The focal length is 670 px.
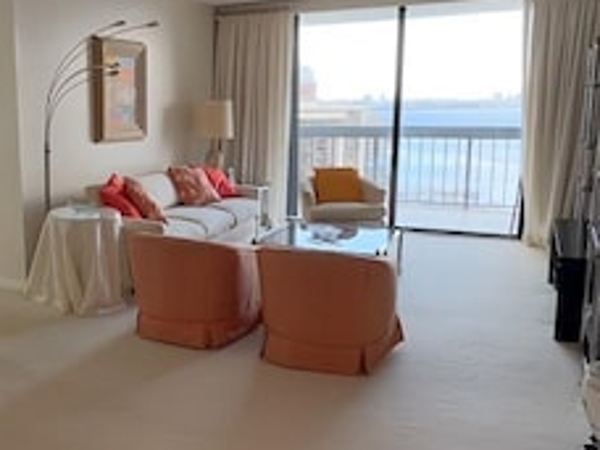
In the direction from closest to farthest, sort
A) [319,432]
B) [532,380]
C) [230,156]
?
1. [319,432]
2. [532,380]
3. [230,156]

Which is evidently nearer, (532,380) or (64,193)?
(532,380)

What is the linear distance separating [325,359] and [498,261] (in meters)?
3.05

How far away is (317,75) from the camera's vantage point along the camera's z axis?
7624mm

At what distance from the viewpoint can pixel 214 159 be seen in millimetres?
7175

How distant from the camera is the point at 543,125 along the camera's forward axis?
6690 millimetres

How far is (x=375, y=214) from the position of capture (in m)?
6.09

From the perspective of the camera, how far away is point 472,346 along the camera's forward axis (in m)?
4.14

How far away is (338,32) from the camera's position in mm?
7487

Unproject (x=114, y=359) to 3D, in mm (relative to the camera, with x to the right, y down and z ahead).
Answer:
(-1029, 739, 3562)

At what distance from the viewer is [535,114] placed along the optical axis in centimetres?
669

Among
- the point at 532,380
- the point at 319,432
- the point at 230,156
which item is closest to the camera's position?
the point at 319,432

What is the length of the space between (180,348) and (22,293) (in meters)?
1.60

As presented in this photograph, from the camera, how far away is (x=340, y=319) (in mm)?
3512

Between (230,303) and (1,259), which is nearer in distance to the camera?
(230,303)

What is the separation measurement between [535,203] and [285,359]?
13.0 feet

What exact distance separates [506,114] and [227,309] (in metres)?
5.34

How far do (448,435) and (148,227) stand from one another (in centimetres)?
239

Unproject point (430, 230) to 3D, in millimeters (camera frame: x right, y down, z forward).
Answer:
(1231, 54, 7432)

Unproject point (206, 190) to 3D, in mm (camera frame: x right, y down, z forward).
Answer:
(-887, -311, 6084)

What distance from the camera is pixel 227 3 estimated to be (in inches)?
285

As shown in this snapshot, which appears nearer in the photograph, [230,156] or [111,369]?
[111,369]

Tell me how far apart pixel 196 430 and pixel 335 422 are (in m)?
0.62
